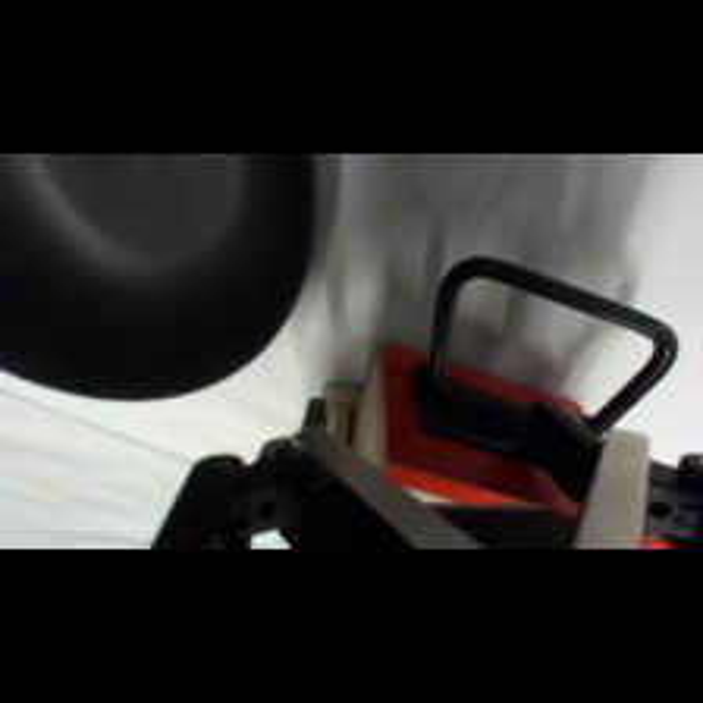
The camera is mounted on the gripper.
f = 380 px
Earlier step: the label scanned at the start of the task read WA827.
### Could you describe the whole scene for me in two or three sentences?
A round, dark bowl or pan sits at the upper left on a white, cloth-like surface. At the lower right is a red, box-like object with a black loop handle, and parts of a black and grey gripper reach in from the bottom edge. Soft grey shadows fall across the white background.

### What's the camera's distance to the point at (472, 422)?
0.157 meters

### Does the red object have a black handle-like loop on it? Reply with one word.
Yes

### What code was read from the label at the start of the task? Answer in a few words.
It read WA827.

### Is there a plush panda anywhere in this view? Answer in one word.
No

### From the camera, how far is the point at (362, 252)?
0.186 meters

